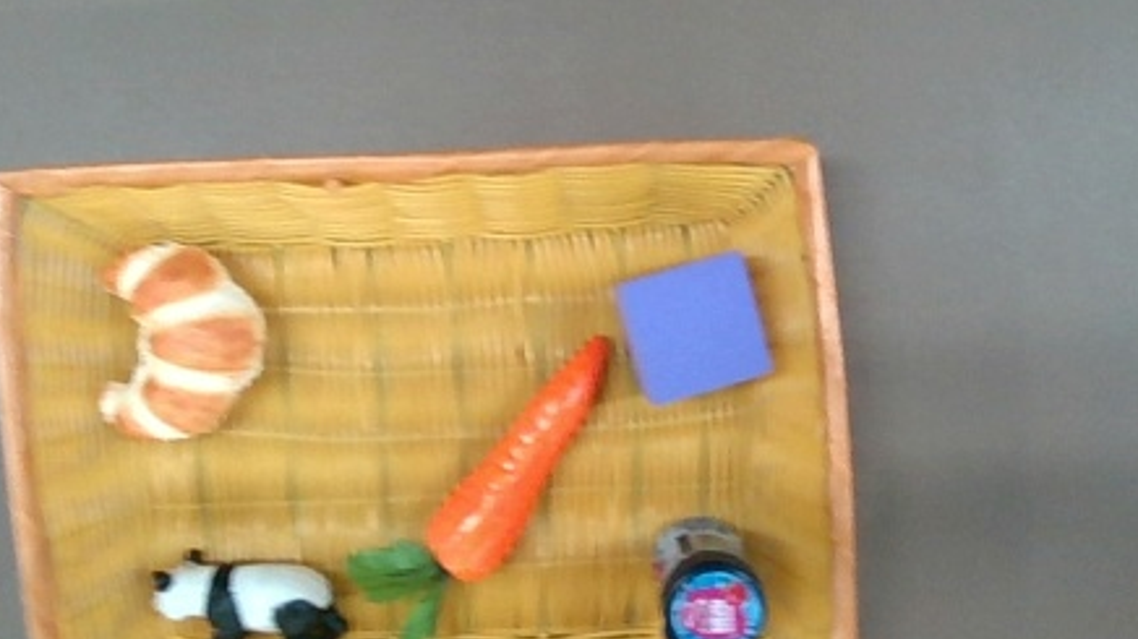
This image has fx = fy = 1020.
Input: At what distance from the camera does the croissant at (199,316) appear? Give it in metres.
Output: approx. 0.485 m
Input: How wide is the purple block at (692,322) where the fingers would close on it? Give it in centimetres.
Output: approx. 6.2 cm
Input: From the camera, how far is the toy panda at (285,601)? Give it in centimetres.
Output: approx. 50.8 cm
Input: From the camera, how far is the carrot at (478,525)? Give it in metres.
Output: approx. 0.506 m
